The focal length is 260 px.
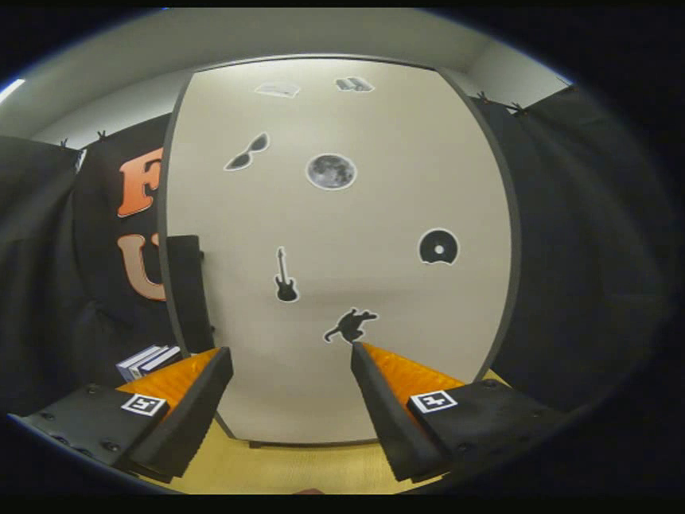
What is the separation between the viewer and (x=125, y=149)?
2.504 ft

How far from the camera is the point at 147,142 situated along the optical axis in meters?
0.771

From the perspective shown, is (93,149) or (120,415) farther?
(93,149)

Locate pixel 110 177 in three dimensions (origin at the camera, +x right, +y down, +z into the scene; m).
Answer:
(-0.982, -0.423, 0.748)

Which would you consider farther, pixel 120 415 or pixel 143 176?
pixel 143 176

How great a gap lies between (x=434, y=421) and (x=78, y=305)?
4.134ft

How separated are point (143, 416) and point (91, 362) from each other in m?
1.195

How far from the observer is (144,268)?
75.2cm

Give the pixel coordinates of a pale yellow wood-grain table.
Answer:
[286,466]

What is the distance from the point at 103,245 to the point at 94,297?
0.871ft

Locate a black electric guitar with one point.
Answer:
(288, 293)

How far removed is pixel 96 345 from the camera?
2.126ft

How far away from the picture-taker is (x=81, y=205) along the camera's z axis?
0.708m

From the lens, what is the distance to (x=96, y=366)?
619mm

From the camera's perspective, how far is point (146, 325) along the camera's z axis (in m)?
0.754

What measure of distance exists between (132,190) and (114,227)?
19.2 cm

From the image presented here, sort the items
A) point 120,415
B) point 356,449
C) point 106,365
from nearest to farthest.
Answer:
point 120,415 < point 356,449 < point 106,365

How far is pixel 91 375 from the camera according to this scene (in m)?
0.586

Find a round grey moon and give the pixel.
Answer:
(331, 171)

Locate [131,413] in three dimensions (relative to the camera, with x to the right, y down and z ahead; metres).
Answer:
(-0.066, 0.061, 0.049)
